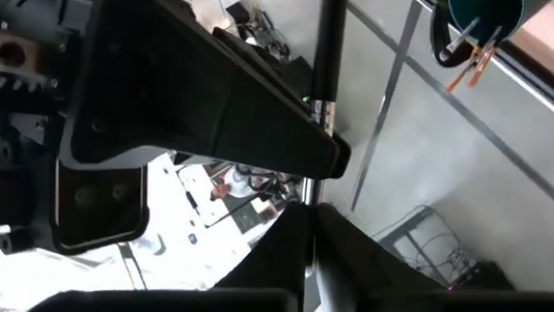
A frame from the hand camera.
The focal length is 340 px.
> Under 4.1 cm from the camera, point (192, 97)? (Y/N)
N
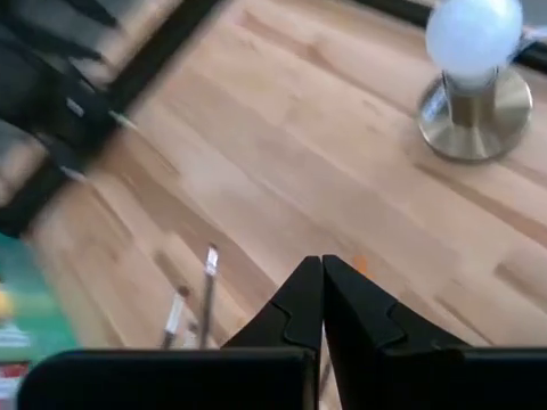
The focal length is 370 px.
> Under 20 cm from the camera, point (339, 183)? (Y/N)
N
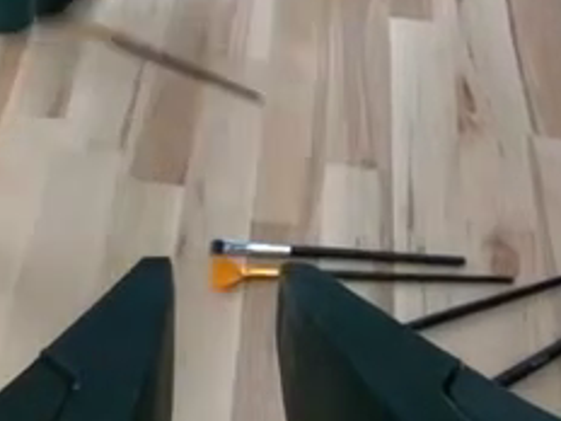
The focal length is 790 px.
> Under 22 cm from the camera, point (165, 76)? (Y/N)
N
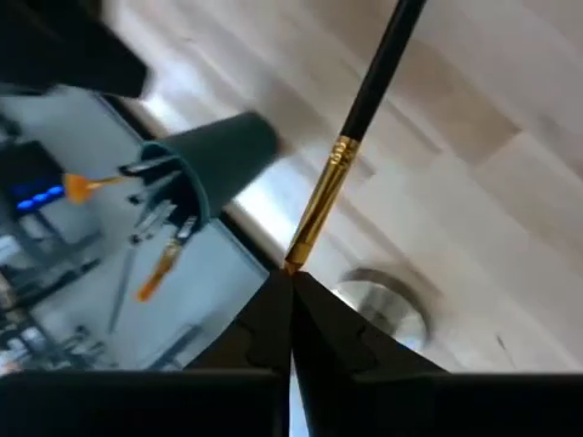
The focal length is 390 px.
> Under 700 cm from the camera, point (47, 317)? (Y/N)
Y
